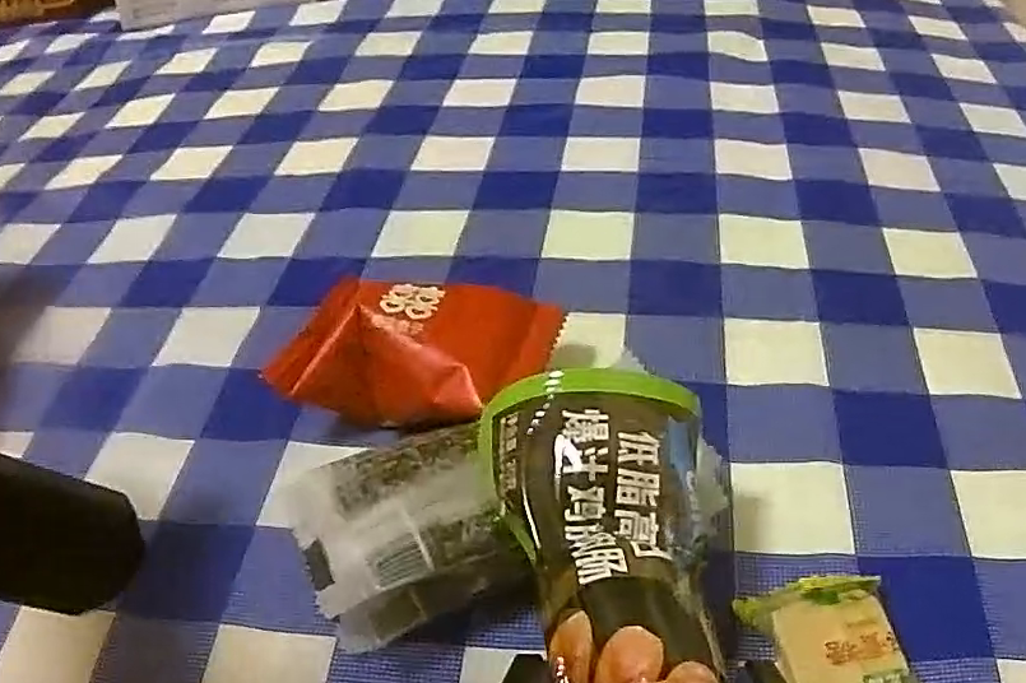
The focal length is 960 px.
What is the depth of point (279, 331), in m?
0.261
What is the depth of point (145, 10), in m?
0.459
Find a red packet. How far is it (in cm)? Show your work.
Pixel: (380, 351)
Edge pixels: (286, 347), (545, 361)
Apparent size = sqrt((545 - 286)^2 + (361 - 347)^2) = 259 px
Physical size ≈ 6.5 cm
Depth = focal length * physical size / apparent size = 960 * 6.5 / 259 = 24.1 cm
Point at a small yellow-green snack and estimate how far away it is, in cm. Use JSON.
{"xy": [840, 650], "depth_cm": 17.8}
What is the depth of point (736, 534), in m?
0.213
